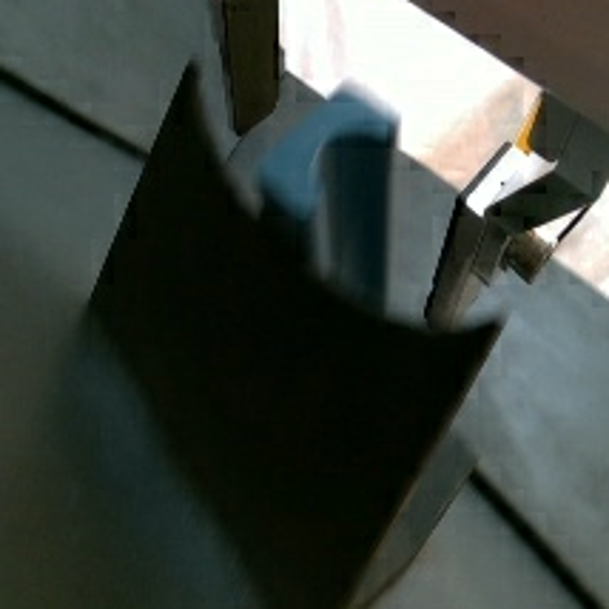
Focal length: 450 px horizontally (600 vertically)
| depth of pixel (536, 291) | 38.6 centimeters |
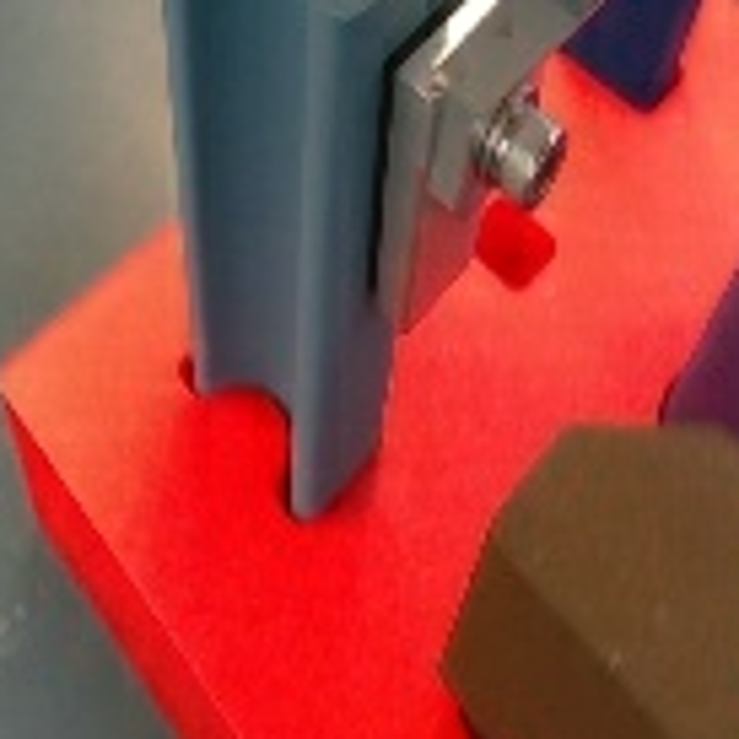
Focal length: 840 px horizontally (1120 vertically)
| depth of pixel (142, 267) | 19.8 centimeters |
